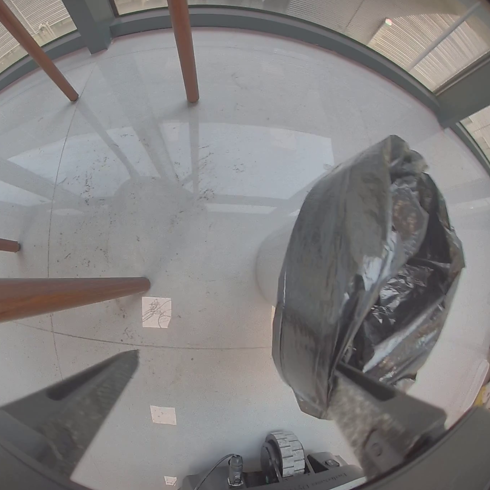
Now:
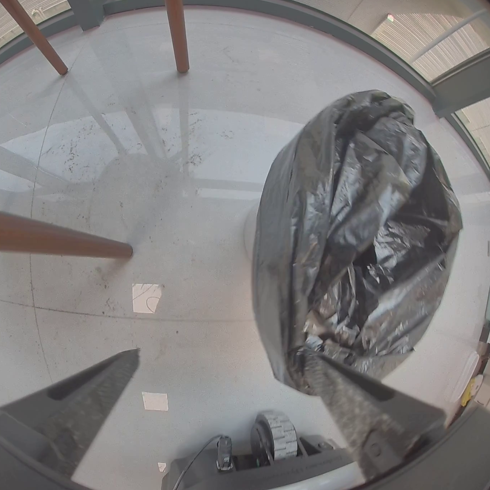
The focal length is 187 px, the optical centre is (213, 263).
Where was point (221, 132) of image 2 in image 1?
[233, 165]
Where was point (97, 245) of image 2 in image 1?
[119, 286]
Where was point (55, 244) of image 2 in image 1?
[83, 296]
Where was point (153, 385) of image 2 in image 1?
[168, 407]
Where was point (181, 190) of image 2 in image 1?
[195, 225]
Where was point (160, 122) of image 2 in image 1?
[173, 155]
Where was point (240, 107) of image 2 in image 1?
[251, 138]
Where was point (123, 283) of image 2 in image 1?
[140, 313]
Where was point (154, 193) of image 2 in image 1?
[169, 228]
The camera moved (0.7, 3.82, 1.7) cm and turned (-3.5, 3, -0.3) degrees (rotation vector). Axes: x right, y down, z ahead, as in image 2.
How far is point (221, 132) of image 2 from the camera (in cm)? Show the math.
Same point in image 1: (233, 165)
Lens distortion: too large to triangulate
Depth by eye ≈ 31.7 cm
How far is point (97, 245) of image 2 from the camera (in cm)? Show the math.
Same point in image 1: (119, 286)
Lens distortion: too large to triangulate
Depth by eye ≈ 20.9 cm
